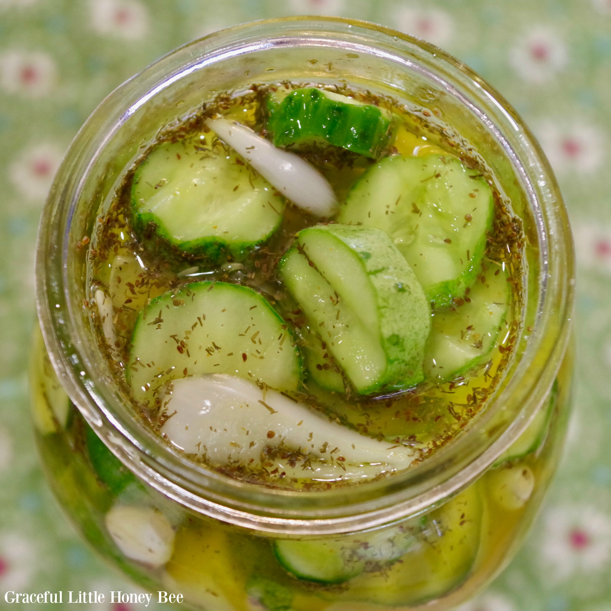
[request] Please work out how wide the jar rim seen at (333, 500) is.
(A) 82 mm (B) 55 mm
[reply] A
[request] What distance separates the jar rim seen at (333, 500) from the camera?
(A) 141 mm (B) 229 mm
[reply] A
